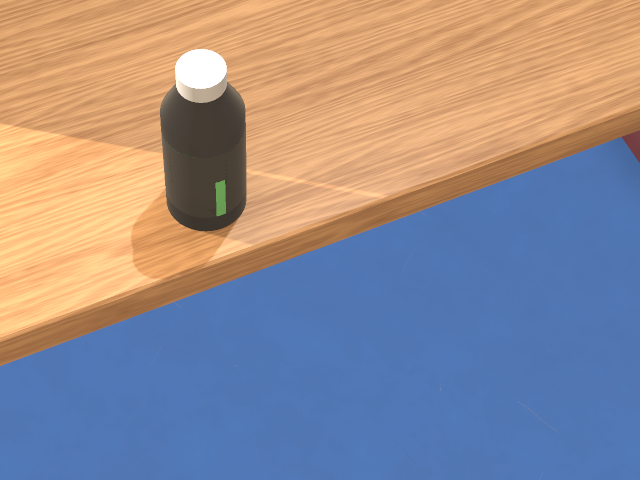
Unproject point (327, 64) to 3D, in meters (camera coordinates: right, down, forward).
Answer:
(0.005, -0.119, 1.226)

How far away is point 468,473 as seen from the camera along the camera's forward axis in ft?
5.969

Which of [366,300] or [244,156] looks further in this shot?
[366,300]

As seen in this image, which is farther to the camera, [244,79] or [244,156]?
[244,79]

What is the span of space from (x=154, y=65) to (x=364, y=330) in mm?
740

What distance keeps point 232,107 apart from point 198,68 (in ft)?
0.112

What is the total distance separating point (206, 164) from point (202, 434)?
2.589 ft

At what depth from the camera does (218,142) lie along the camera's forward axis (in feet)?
3.519

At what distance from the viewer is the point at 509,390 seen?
187.5 centimetres

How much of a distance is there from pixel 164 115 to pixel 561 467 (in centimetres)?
87.5

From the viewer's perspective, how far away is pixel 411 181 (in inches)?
46.13

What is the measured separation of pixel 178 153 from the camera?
42.71 inches

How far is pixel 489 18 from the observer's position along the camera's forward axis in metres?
1.253

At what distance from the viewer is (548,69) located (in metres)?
1.228

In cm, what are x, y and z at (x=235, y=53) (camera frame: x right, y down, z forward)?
(-5.7, -12.7, 122.9)

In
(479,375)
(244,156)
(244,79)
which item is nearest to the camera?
(244,156)

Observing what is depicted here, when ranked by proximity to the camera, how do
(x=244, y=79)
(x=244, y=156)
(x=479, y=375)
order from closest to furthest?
1. (x=244, y=156)
2. (x=244, y=79)
3. (x=479, y=375)

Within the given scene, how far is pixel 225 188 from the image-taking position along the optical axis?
111.3 cm

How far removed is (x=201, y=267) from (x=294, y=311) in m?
0.795

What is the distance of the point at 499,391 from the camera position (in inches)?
73.77

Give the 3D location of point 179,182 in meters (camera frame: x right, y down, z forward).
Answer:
(-0.086, -0.035, 1.110)

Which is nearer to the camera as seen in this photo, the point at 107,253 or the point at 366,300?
the point at 107,253
